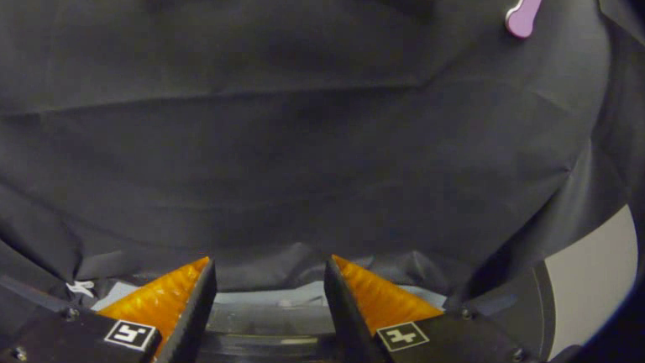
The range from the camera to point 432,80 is 36.8 cm.
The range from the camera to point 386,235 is 79.6 cm.
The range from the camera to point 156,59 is 24.2 cm.
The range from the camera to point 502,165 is 60.7 cm.
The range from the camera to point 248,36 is 25.4 cm.
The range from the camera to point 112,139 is 31.6 cm.
